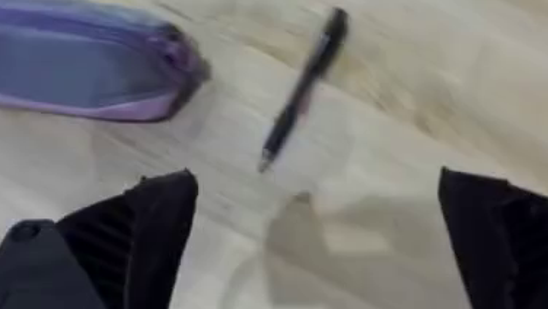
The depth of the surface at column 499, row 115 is 0.409 metres.
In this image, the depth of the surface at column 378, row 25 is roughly 0.426 metres.
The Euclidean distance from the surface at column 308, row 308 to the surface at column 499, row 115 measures 0.212 metres.
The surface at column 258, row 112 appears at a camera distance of 0.429 metres.
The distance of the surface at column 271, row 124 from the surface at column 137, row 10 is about 0.146 metres.
